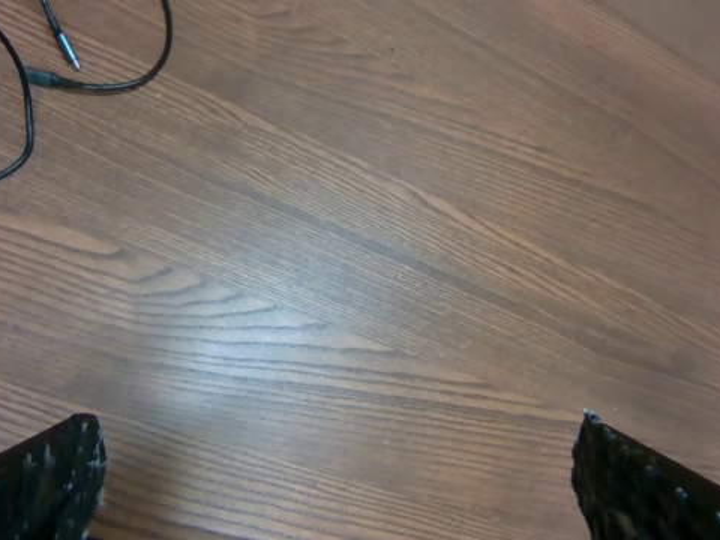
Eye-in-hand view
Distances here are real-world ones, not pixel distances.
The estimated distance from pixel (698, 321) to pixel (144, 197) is 648 millimeters.
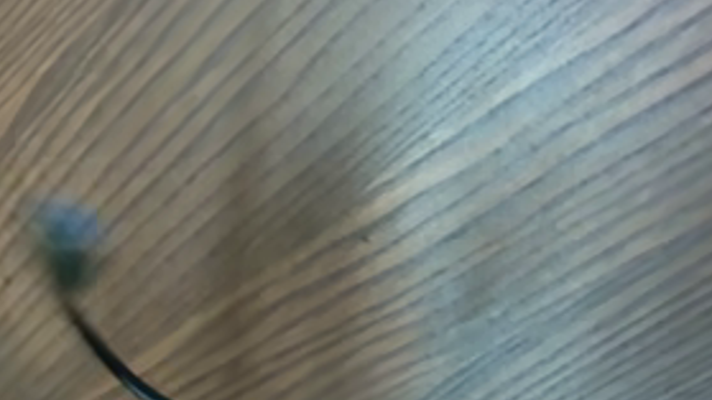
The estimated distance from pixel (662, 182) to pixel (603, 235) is 24 millimeters.
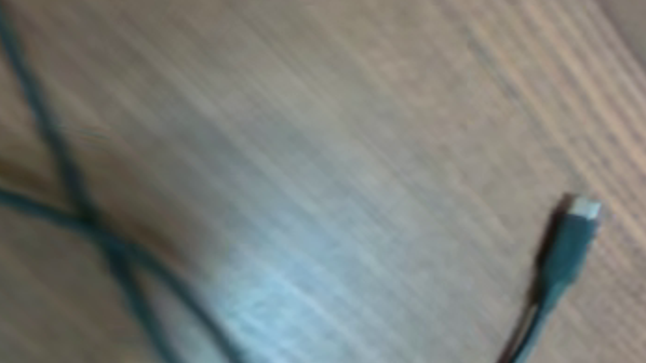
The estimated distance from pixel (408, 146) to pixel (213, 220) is 71 millimeters.
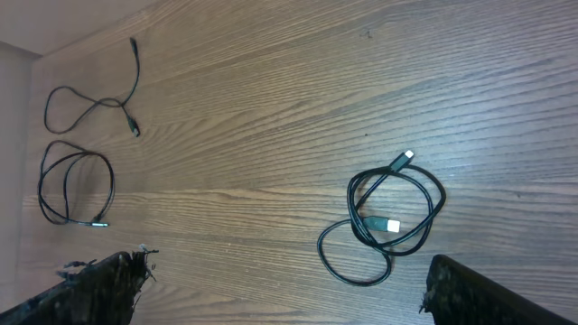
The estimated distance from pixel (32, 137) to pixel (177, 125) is 560 millimeters.
